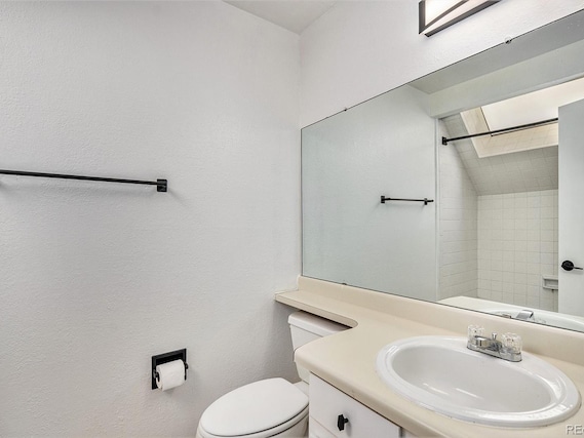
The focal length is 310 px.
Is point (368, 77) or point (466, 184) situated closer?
point (466, 184)

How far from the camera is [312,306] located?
1491 mm

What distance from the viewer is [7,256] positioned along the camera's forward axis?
116 centimetres

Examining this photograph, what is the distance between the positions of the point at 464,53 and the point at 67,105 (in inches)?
61.0

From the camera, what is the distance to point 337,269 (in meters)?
1.70

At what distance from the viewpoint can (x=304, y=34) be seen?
1.90 m

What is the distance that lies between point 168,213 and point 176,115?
0.48 metres

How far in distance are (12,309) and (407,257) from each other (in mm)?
1575

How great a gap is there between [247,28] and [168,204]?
3.54 ft

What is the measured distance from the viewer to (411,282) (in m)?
1.32

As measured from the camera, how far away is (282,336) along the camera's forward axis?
1.82 metres

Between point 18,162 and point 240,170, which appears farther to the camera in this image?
point 240,170

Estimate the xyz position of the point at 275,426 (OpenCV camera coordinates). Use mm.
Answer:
(-59, 767, 1143)

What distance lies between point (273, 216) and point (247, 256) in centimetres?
28

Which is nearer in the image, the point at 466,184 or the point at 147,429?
the point at 466,184

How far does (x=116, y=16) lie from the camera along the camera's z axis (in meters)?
1.37

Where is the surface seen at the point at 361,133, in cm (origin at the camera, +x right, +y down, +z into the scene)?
(37, -45, 163)

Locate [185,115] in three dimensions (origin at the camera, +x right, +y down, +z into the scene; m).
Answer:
(-0.52, -0.51, 1.53)

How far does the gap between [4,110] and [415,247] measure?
1700 mm

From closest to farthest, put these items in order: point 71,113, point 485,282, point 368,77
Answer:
1. point 485,282
2. point 71,113
3. point 368,77

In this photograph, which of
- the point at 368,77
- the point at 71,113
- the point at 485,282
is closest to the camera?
the point at 485,282

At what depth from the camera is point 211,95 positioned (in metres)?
1.61

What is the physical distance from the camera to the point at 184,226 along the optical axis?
1.51 metres
